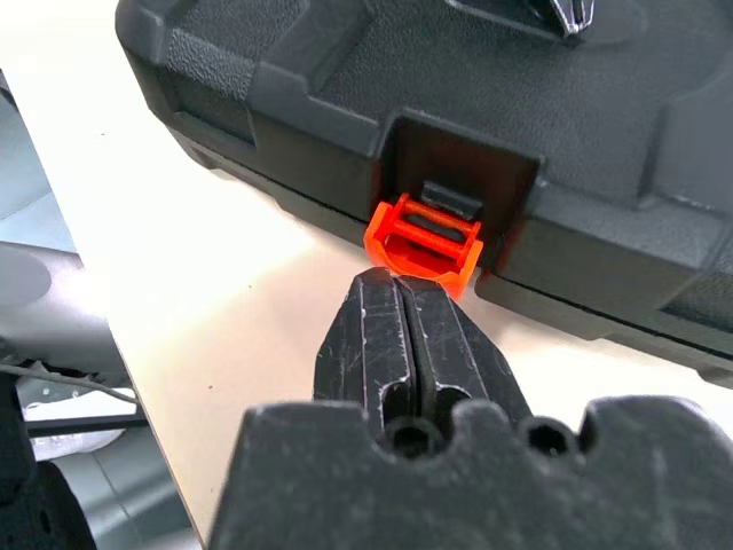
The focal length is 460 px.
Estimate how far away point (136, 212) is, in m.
0.17
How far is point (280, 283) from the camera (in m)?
0.16
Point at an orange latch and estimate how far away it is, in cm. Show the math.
Pixel: (426, 238)
Opposite edges: (371, 219), (475, 264)
Apparent size = √((475 - 371)² + (264 - 219)²) = 113 px
Real size ≈ 2.7 cm
Distance = focal length × real size / apparent size = 460 × 2.7 / 113 = 11.0 cm
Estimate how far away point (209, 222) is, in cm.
16.7
